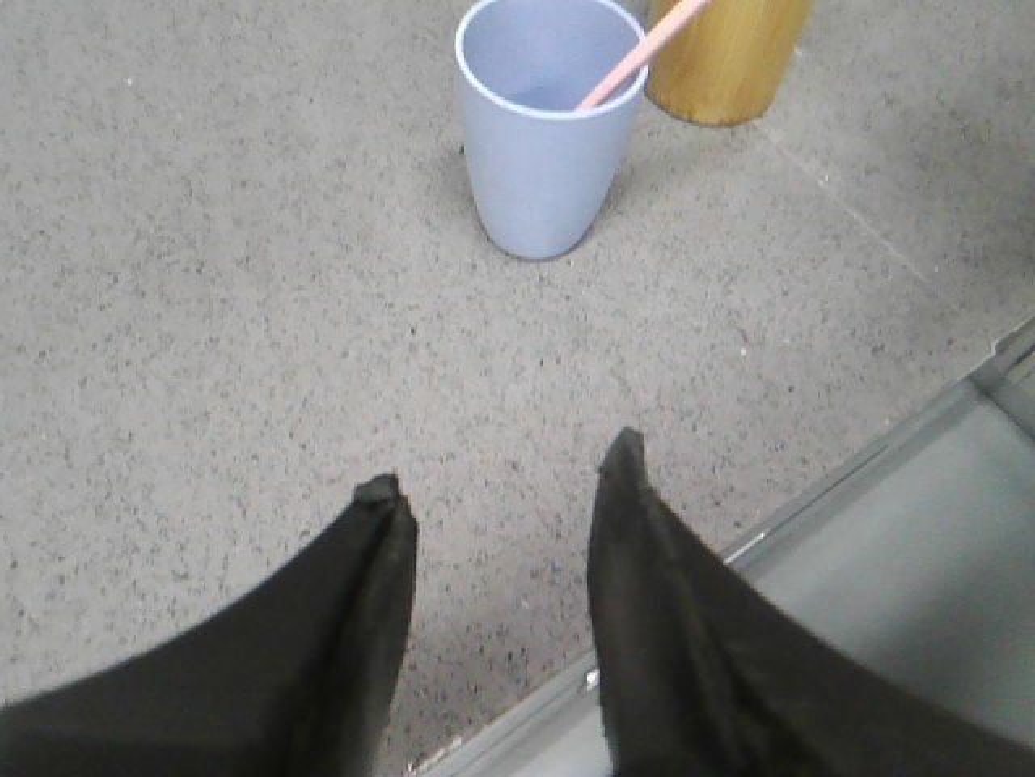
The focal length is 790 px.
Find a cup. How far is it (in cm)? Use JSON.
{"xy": [544, 157], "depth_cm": 31.6}
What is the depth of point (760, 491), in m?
0.339
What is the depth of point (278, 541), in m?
0.317
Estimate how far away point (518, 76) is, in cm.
36.2
